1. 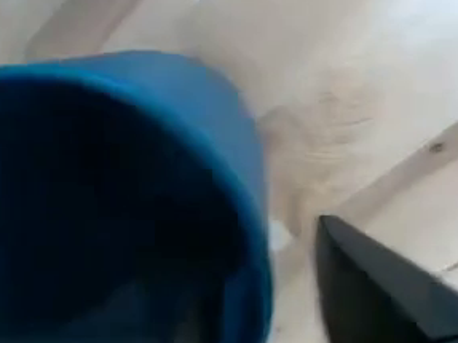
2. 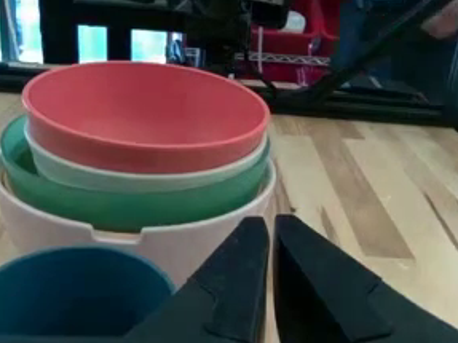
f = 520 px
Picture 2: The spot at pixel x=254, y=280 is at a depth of three inches.
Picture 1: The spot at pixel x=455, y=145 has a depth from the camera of seven inches.
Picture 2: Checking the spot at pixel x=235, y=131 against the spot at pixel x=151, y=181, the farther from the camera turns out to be the spot at pixel x=235, y=131.
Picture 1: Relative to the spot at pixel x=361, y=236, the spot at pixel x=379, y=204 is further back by four inches.
